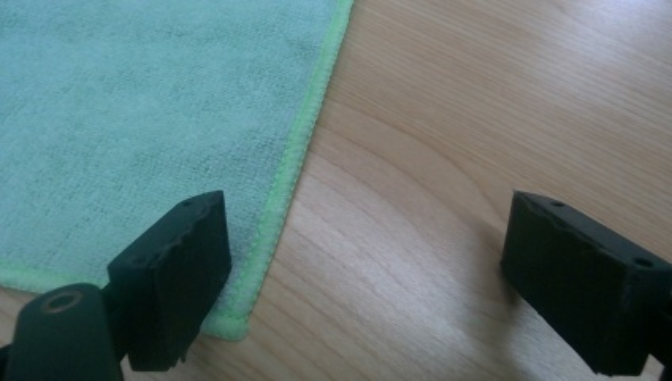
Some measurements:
how far away is the spot at pixel (24,197) from the camera in this shot
I need it in m. Just the number.

0.112

Give me the depth of the spot at pixel (336,356). I need it in m. Just the number.

0.091

Which is closest to the camera between the spot at pixel (295,273) and the spot at pixel (528,234)?

spot at pixel (528,234)

